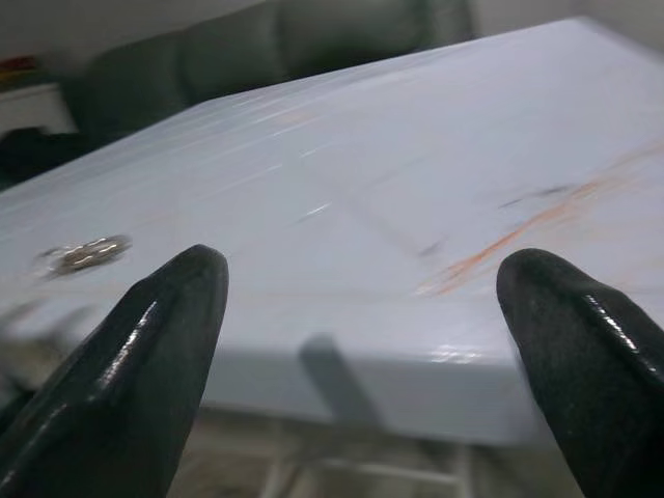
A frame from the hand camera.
How far does the keys at (x=86, y=253) lie from the point of view of this shot?
The z-distance from the camera to the keys at (x=86, y=253) is 28.0 centimeters.

What distance is the surface at (x=629, y=408) from the camera at?
From the viewpoint of this photo, the surface at (x=629, y=408) is 6.2 centimeters away.

At what distance from the camera does the surface at (x=502, y=216) appear?
From the viewpoint of this photo, the surface at (x=502, y=216) is 20.0 centimeters away.

Please tell me the depth of the surface at (x=605, y=77) as seen from the camera.
Relative to the camera, the surface at (x=605, y=77) sits at a depth of 38.1 centimeters.

The surface at (x=181, y=237) or the surface at (x=286, y=178), which one's closer?
In the depth comparison of the surface at (x=286, y=178) and the surface at (x=181, y=237), the closer one is the surface at (x=181, y=237).

Find the depth of the surface at (x=384, y=368).
The estimated depth of the surface at (x=384, y=368) from the camera is 15.1 centimeters.

